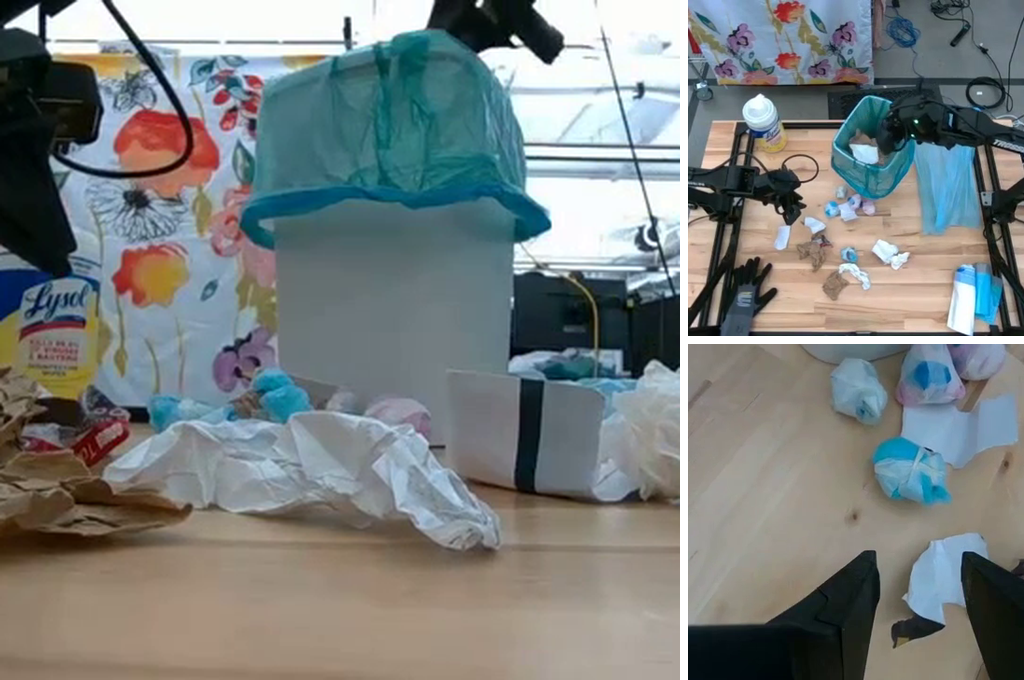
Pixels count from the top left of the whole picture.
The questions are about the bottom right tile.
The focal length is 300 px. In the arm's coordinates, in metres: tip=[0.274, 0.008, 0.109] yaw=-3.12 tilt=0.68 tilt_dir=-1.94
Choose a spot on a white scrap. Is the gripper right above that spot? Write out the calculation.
White scrap: pixel (943, 576)
Spot straight below the gripper: (860, 584)
Error right in the image ~ 0.060 m
Error up in the image ~ 0.006 m
Image right, in the arm's axes = (cos(yaw), sin(yaw)) = (cos(-3.12), sin(-3.12)) = (-1.000, -0.022)
Image up, in the arm's axes = (-sin(yaw), cos(yaw)) = (0.022, -1.000)
Move = error right * image right + error up * image up = 0.060 * (-1.000, -0.022) + 0.006 * (0.022, -1.000) = (-0.060, -0.007) m
New position = tip + move = (0.274, 0.008) + (-0.060, -0.007) = (0.214, 0.001) m
Distance to move = sqrt((-0.060)**2 + (-0.007)**2) = 0.060 m
Lined up (within 0.02 m)? 0.060 >= 0.02, so no
